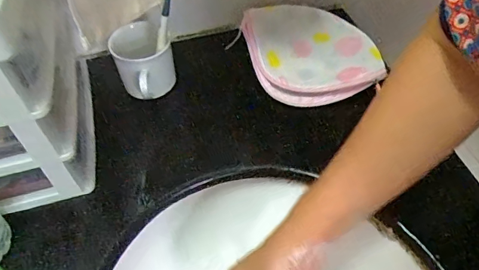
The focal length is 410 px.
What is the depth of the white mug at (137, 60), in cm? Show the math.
Opposite edges: (130, 23), (161, 96)
True size ≈ 10.5 cm
Size in the image = √((161 − 130)² + (96 − 23)²) = 79 px
Distance from the camera = focal length × true size ÷ size in the image = 410 × 10.5 ÷ 79 = 54.5 cm
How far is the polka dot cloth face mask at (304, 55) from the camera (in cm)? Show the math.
Opposite edges: (249, 55), (381, 55)
True size ≈ 18.3 cm
Size in the image = 381 − 249 = 132 px
Distance from the camera = focal length × true size ÷ size in the image = 410 × 18.3 ÷ 132 = 56.8 cm
